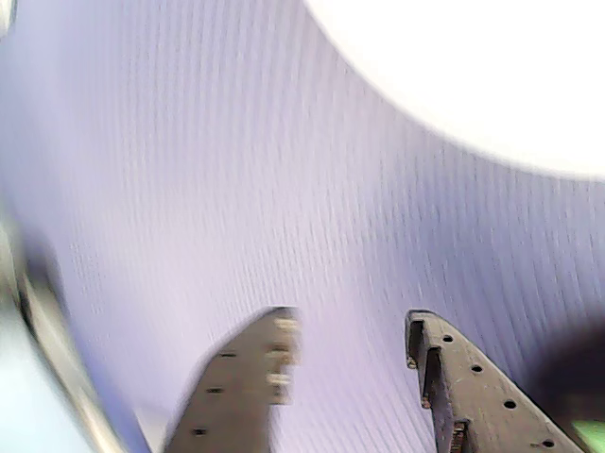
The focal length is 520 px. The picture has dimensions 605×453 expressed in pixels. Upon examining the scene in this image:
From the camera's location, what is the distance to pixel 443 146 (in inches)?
8.72

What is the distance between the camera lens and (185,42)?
0.861 feet

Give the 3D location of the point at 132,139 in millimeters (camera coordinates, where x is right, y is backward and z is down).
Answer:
(-136, -313, -55)

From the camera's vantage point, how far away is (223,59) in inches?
10.15

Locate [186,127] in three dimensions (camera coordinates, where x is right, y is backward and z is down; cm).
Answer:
(-9.0, -29.0, -5.6)

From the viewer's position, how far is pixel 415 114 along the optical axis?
22.2 centimetres

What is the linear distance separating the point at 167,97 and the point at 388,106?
0.455 feet

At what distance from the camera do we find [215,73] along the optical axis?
26.4cm

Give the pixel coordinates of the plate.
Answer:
[492,75]

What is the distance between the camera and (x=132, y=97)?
0.297 metres

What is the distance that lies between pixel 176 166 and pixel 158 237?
0.059 meters

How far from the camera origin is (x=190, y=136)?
0.292 metres

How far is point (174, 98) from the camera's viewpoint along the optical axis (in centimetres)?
28.4
